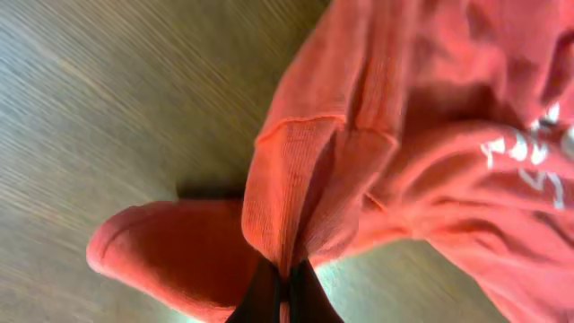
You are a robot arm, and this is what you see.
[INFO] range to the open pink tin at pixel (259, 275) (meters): open pink tin not visible
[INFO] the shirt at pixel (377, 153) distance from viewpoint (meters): 0.171
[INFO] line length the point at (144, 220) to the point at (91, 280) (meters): 0.075
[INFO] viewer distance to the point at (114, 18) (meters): 0.131
